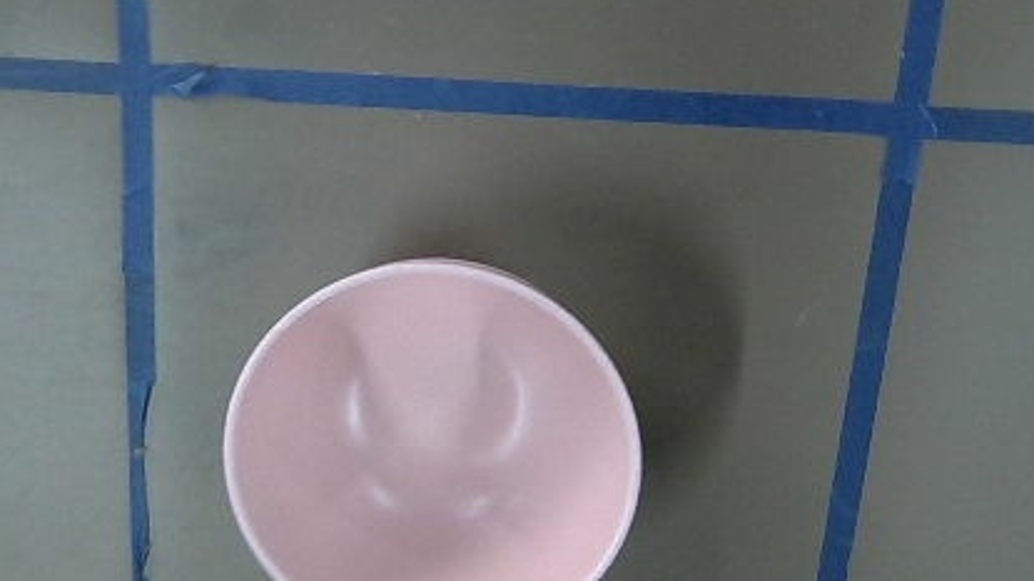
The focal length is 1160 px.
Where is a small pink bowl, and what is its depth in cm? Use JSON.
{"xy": [434, 445], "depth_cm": 37.8}
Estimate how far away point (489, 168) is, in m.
0.35
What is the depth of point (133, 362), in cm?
38.0
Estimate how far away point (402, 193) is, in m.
0.36
